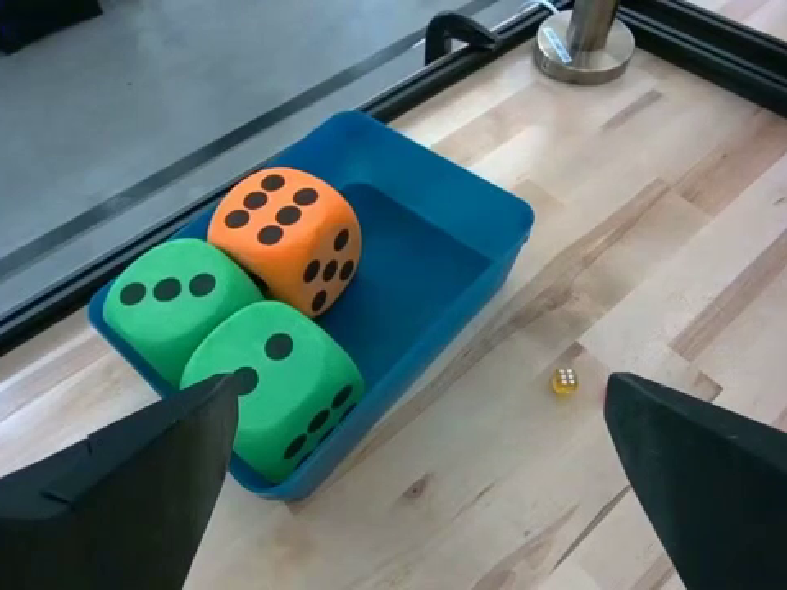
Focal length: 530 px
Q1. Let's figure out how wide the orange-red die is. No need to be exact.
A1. 103 mm.

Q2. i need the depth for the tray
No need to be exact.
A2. 423 mm.

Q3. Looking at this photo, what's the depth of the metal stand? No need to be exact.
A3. 525 mm.

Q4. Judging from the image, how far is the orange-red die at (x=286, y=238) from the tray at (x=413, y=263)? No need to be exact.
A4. 123 mm.

